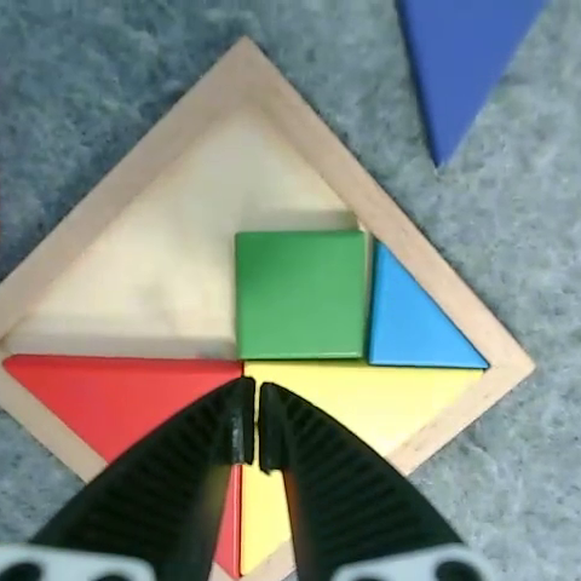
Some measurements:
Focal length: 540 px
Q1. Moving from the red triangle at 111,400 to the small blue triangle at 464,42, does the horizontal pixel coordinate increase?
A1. yes

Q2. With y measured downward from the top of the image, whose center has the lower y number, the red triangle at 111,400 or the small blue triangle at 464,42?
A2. the small blue triangle

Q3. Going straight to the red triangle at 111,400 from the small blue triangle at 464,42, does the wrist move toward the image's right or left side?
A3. left

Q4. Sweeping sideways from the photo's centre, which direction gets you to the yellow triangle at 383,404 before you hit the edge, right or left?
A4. right

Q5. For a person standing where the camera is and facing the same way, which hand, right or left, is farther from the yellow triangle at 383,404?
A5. left

